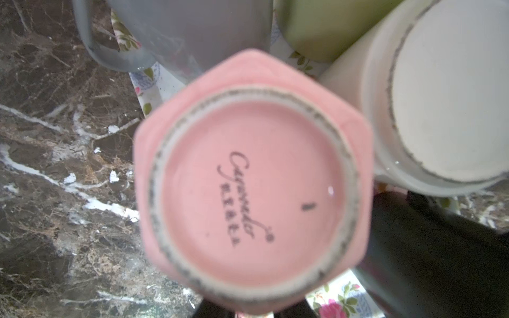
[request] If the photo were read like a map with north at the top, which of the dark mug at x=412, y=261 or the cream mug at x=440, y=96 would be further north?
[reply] The cream mug.
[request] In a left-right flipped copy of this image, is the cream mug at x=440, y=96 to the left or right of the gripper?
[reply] Left.
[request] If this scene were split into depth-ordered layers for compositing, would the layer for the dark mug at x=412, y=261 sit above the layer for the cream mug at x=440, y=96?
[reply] No.
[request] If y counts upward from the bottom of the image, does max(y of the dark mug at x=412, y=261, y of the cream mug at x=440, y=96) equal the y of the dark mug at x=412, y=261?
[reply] No.
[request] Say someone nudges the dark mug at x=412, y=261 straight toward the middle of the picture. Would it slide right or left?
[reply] Left.
